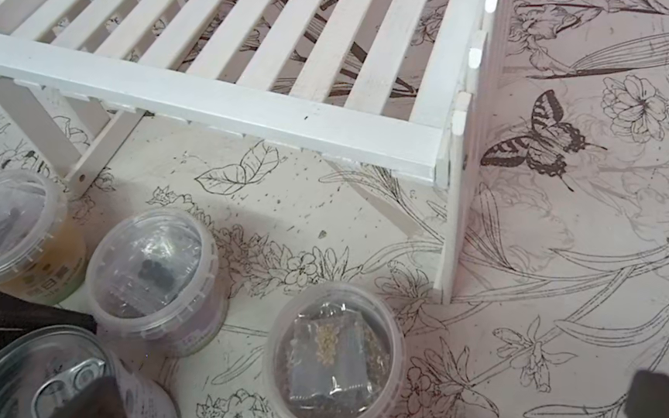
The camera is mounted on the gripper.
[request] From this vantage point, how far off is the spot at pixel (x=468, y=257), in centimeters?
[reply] around 35.0 cm
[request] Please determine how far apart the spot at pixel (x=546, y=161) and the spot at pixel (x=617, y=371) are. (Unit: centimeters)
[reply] around 13.7 cm
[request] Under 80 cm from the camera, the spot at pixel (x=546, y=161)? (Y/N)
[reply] Y
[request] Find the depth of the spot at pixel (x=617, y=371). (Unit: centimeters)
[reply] around 30.4 cm
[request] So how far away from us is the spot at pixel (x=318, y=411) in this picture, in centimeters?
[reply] around 26.4 cm
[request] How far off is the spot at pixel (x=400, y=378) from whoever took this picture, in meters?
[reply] around 0.266 m
